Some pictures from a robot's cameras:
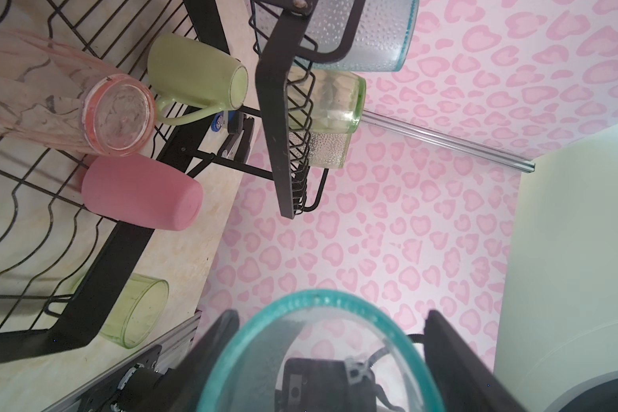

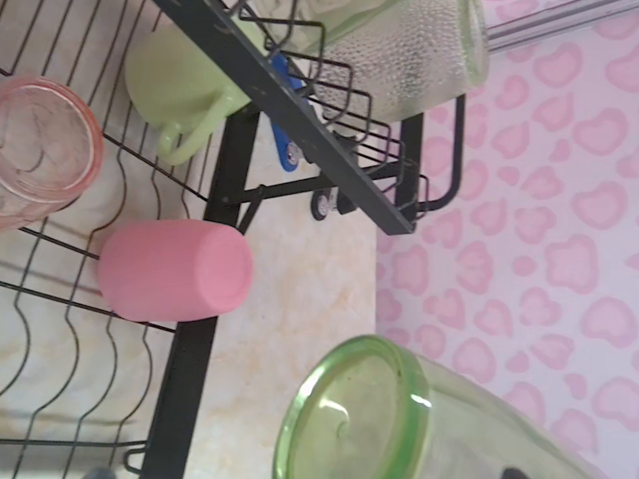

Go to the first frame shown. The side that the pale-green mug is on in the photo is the left.
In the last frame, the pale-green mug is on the left.
